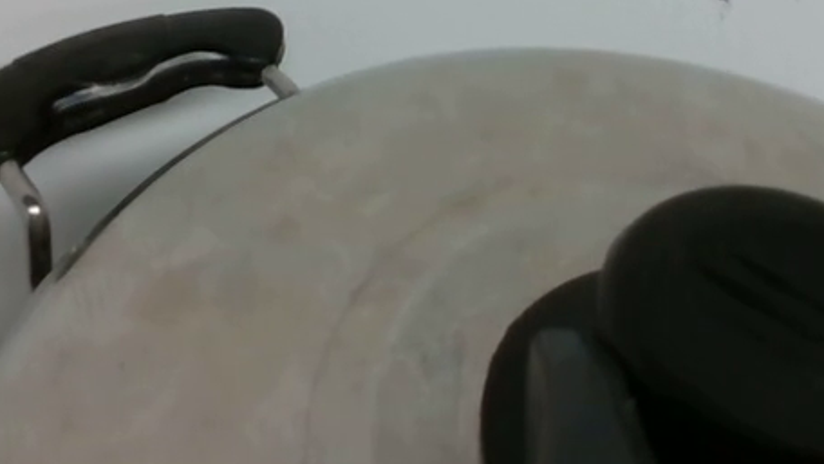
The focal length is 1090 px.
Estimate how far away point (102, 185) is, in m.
0.262
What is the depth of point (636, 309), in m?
0.108
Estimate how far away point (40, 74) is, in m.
0.221
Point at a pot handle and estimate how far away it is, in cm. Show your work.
Position in the image: (103, 74)
Edges: (81, 35), (112, 120)
Apparent span = sqrt((112 - 81)^2 + (120 - 35)^2) = 90 px
True span ≈ 2.0 cm
Depth = focal length * true span / apparent span = 1090 * 2.0 / 90 = 24.2 cm
